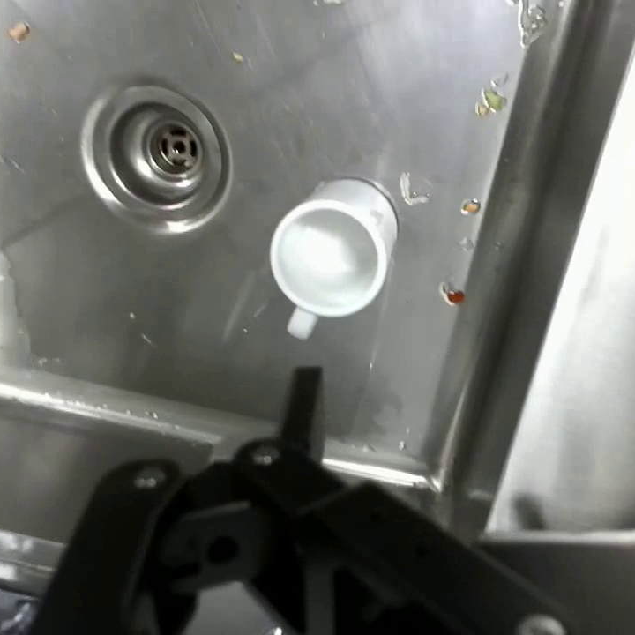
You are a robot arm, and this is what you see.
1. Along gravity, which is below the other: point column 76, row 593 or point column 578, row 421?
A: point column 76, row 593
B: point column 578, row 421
B: point column 578, row 421
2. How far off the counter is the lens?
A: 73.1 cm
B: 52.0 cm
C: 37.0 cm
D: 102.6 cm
C: 37.0 cm
